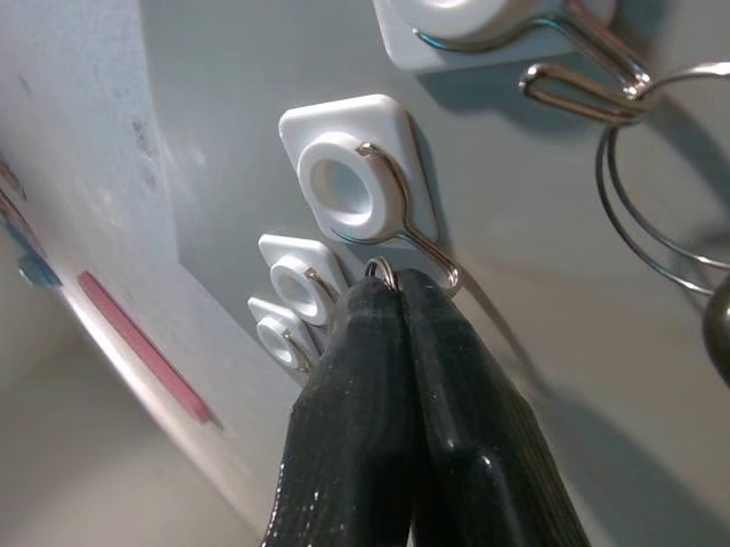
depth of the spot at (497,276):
10.6 cm
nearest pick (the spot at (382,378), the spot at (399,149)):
the spot at (382,378)
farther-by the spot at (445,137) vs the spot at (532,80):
2.8 cm
